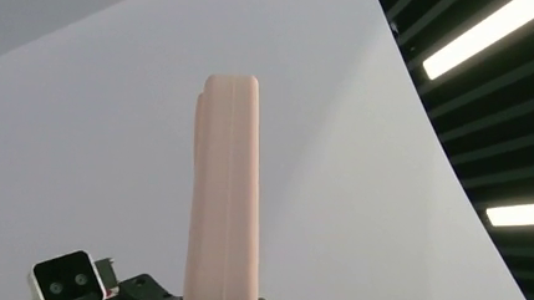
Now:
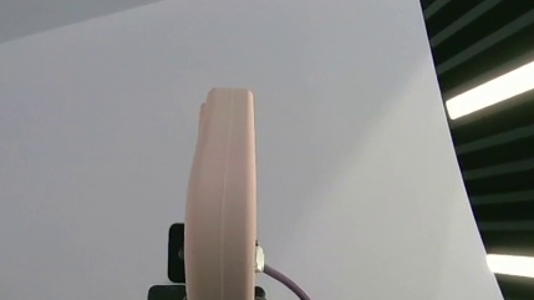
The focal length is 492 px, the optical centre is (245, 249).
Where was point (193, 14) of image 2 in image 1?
[138, 16]
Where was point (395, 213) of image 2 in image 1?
[373, 182]
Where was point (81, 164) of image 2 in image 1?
[51, 183]
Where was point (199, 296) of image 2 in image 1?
moved
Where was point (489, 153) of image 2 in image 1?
[473, 107]
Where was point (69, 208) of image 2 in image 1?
[46, 228]
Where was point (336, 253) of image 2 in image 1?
[320, 231]
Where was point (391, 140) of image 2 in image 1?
[358, 109]
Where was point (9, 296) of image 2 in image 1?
out of view
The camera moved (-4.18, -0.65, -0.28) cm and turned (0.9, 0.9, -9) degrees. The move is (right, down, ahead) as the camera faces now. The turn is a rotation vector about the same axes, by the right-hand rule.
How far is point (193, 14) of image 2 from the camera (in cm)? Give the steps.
Same point in image 1: (138, 16)
Lens distortion: small
With the camera's turn undone = (138, 16) rotated by (-0.9, -0.9, 9) degrees = (168, 10)
Disparity in x = 168 - 193 = -25 px
Pixels from centre = 168 - 245 = -77 px
Depth = (focal length * move right - pixels from centre * move ahead) / disparity = (492 * (-4.18) - (-77) * (-0.28)) / (-25) = (-2056.56 - 21.56) / (-25) = -2078.12 / (-25) = 83.1 cm
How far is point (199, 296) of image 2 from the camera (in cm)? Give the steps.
Same point in image 1: it moved, so can't triangulate
Estimated depth ≈ 8.5 cm
